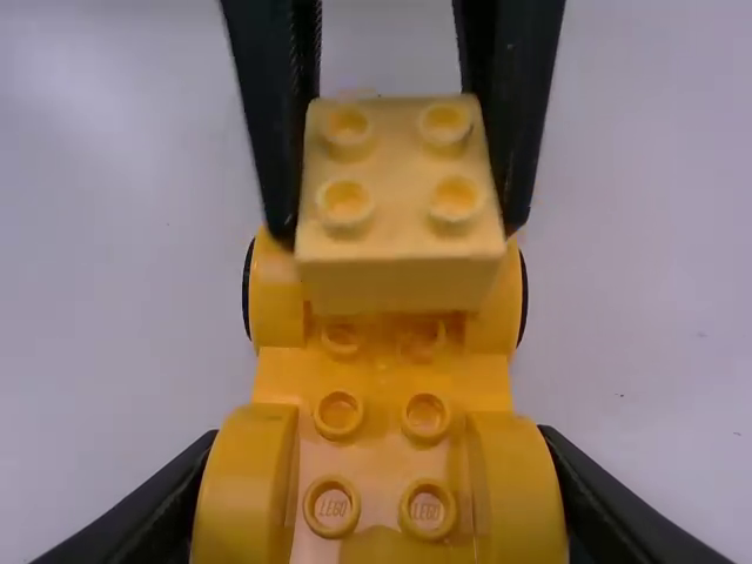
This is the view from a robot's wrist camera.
where's the black wheel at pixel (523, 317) relative to the fingertips? xyz in centimetres, axes x right, y down, z forward
(3.3, -2.8, 1.3)

